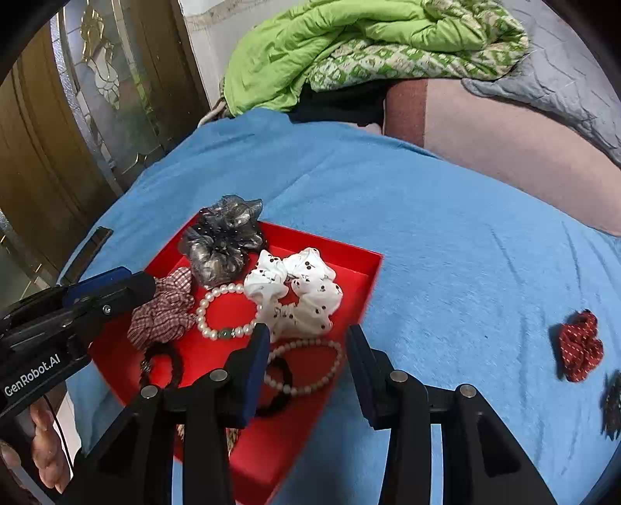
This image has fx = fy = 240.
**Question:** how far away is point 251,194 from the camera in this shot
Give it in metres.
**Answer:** 0.350 metres

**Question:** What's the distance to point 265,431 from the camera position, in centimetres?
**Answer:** 15.2 centimetres

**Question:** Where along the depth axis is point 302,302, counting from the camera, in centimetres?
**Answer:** 19.9 centimetres

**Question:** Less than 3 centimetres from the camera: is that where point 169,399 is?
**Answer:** No

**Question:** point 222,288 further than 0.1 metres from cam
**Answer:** Yes

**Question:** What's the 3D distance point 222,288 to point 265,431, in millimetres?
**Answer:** 144 millimetres

